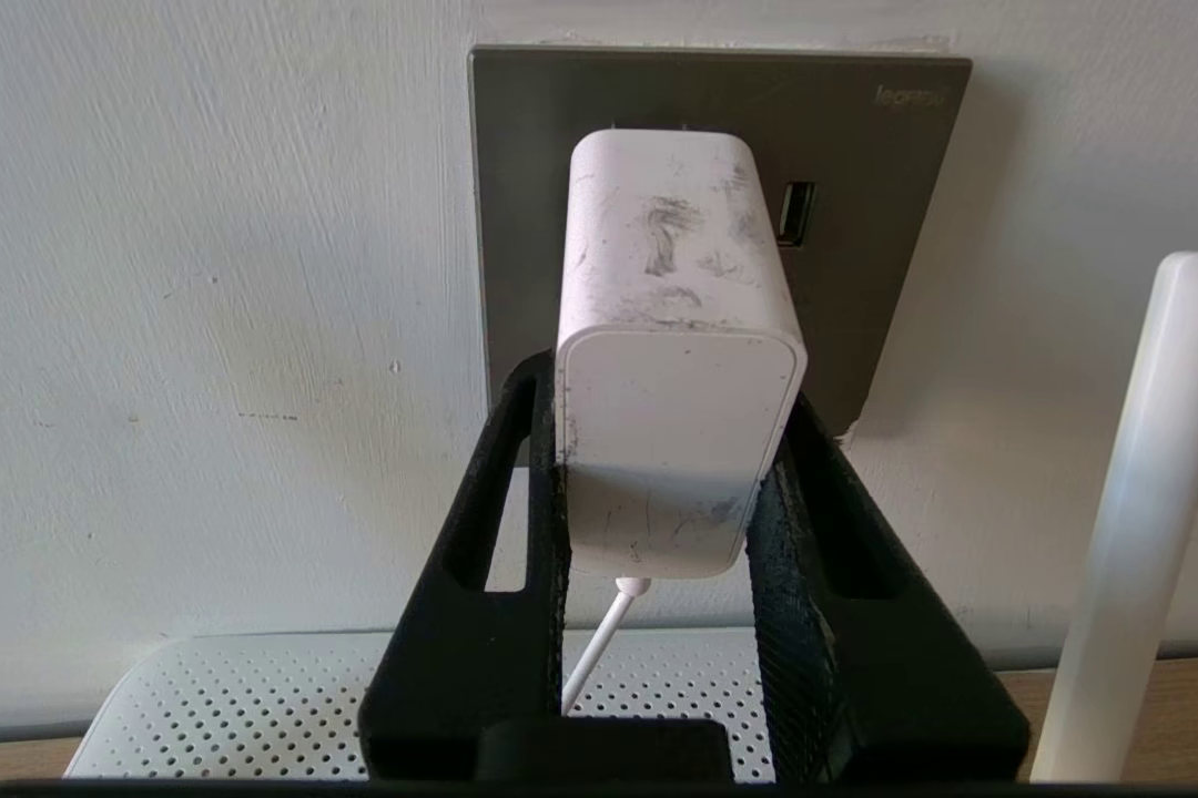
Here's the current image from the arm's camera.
Range to the white adapter at <680, 353>? Use cm.
Approx. 8.8 cm.
How distant is the dark grey wall socket at <843, 118> from the white adapter at <680, 353>? Use cm.
Approx. 7.0 cm.
How wide is the white adapter at <680, 353> from the gripper's point of view? Use cm.
Approx. 3.0 cm.
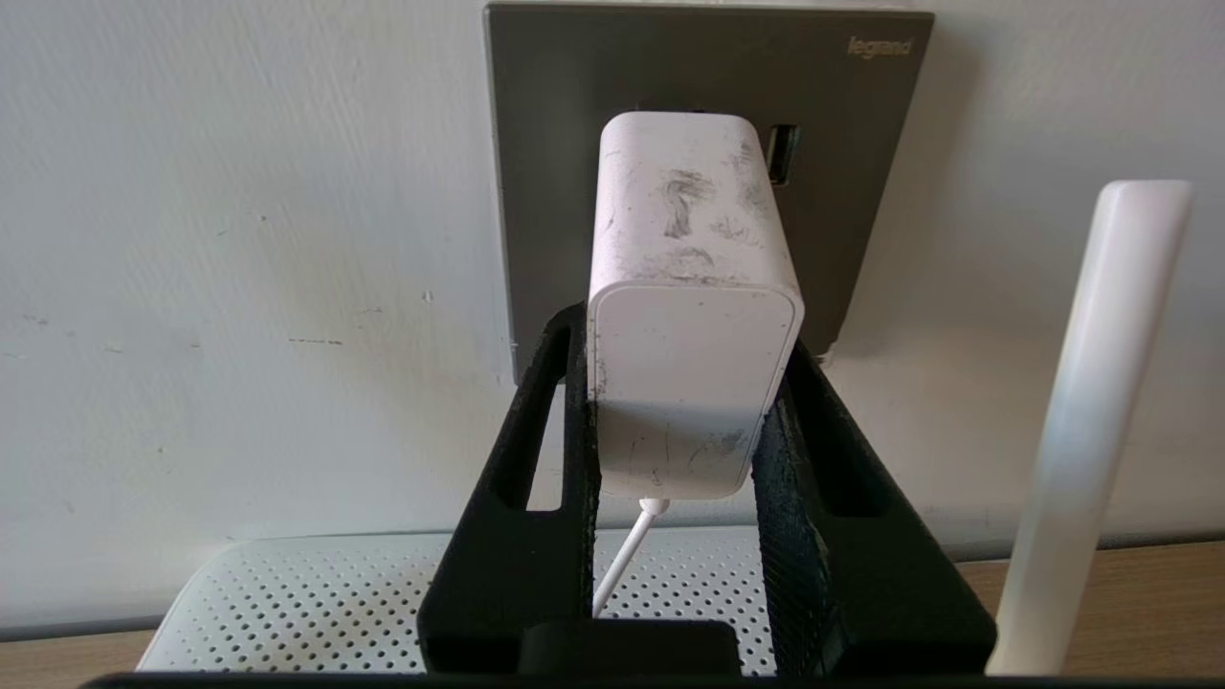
Range to the dark grey wall socket at <810, 70>? Use cm.
Approx. 12.5 cm.
How distant is the white adapter at <695, 304> from the dark grey wall socket at <810, 70>? Use cm.
Approx. 6.7 cm.
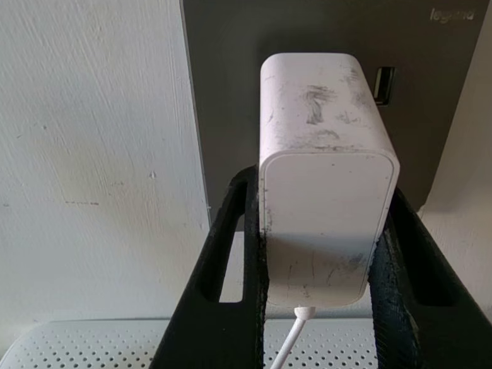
Range to the white adapter at <328, 158>? Use cm.
Approx. 8.7 cm.
How distant is the white adapter at <328, 158> from the dark grey wall socket at <409, 30>? Use cm.
Approx. 6.0 cm.
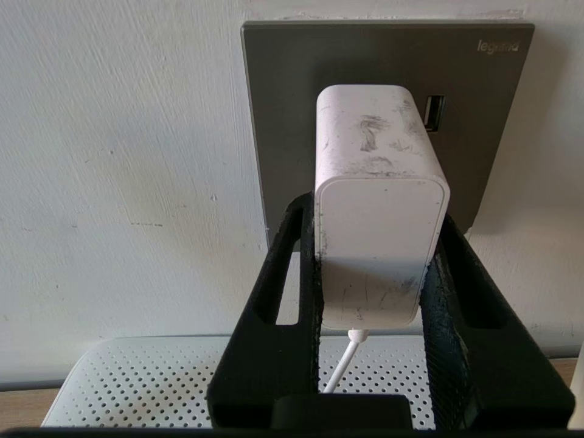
Range to the white adapter at <381, 184>? Use cm.
Approx. 8.7 cm.
How distant is the white adapter at <381, 184> from the dark grey wall socket at <454, 59>? Use cm.
Approx. 6.2 cm.
